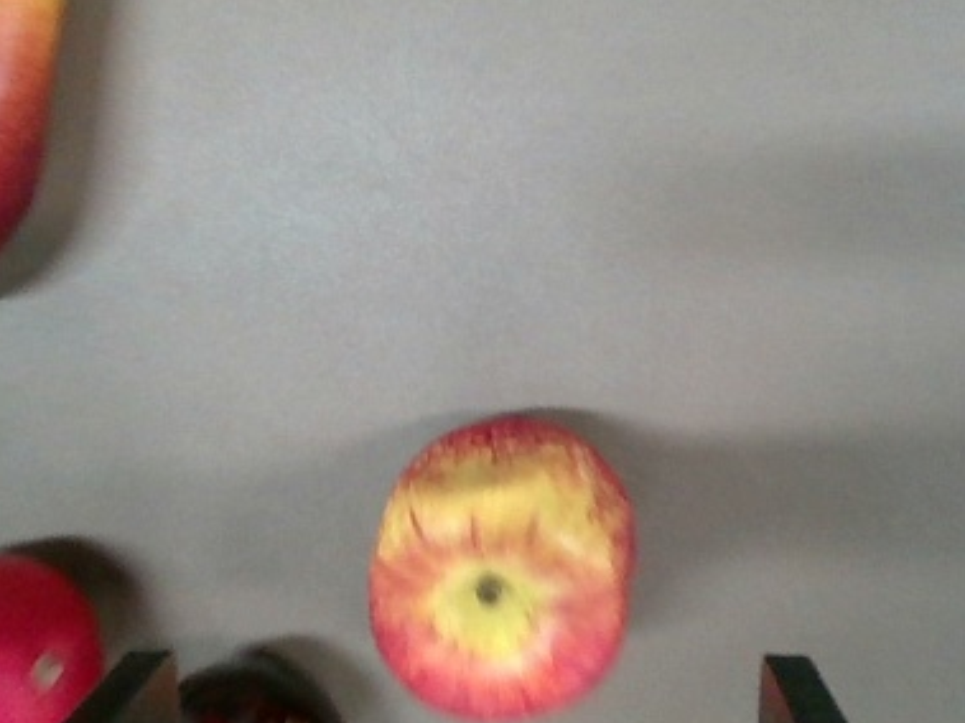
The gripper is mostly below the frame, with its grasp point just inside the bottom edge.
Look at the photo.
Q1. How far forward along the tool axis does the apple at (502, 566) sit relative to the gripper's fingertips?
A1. roughly 68 mm

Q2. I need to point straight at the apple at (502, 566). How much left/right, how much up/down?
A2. 4 mm to the right, then 2 mm up

